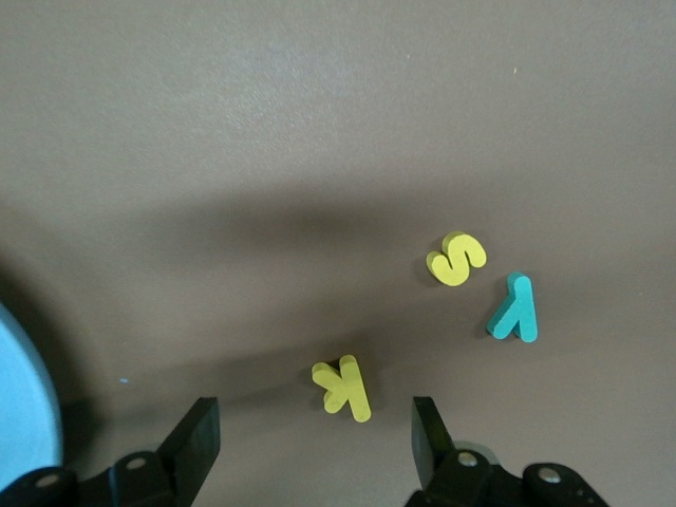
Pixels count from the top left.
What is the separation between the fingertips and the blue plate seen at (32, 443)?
0.121 m.
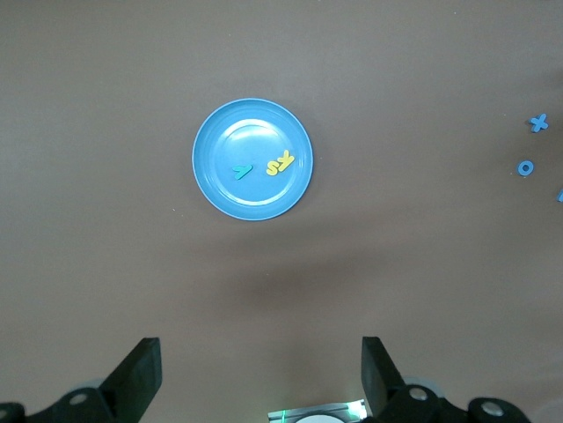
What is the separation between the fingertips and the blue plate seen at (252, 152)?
0.441 m.
